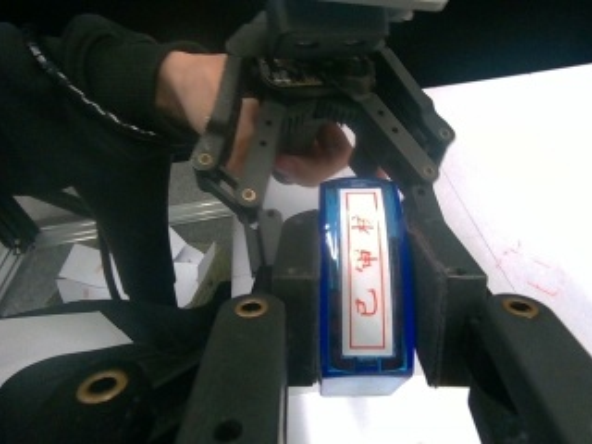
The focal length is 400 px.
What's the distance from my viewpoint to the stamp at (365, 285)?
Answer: 8.2 cm
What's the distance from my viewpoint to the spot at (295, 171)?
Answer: 22.0 cm
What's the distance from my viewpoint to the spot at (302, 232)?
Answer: 9.1 cm
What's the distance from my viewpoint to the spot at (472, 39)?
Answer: 75.7 cm
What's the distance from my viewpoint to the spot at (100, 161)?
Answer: 30.1 cm
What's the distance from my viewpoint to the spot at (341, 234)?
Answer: 8.6 cm
